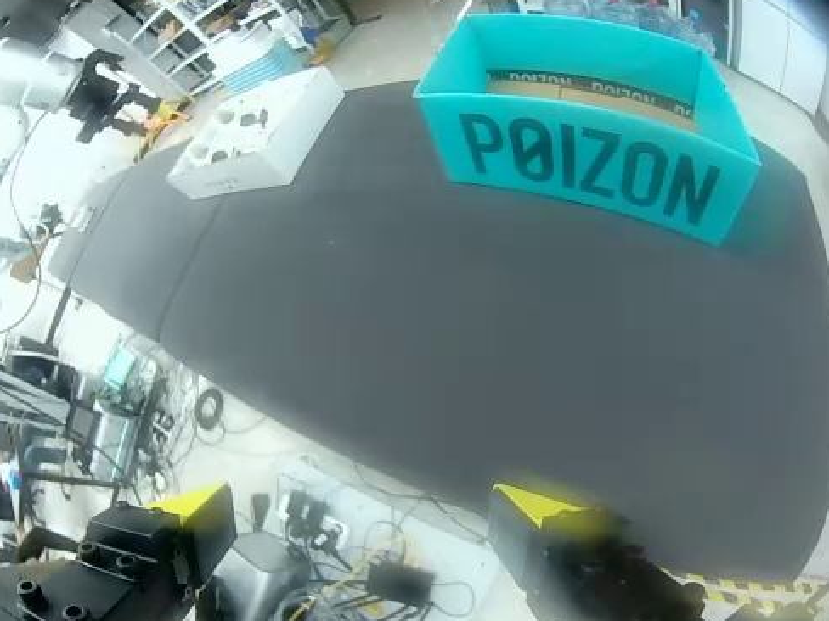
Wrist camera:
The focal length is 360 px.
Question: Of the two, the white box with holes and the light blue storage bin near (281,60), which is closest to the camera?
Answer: The white box with holes

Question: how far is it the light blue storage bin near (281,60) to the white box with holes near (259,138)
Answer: 87.3 inches

